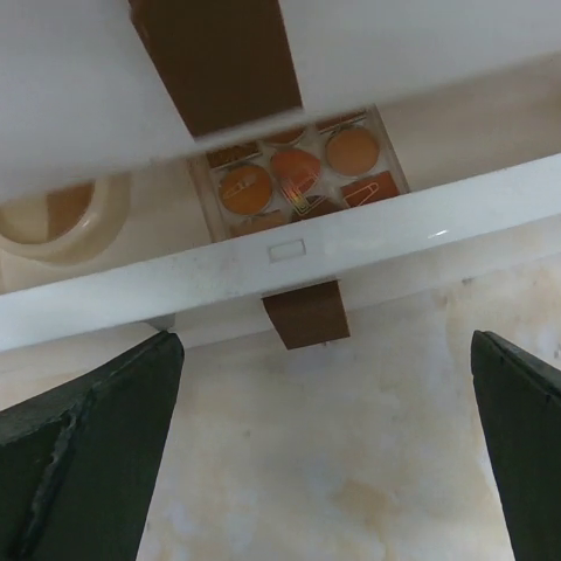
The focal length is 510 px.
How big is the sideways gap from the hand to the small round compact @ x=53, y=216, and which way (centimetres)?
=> Left: 9.5 centimetres
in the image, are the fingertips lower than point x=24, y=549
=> No
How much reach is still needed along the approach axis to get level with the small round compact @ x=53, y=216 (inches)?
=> 1.9 inches
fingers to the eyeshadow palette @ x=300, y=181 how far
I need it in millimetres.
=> 50 millimetres
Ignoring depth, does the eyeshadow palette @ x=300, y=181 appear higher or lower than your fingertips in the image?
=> Higher
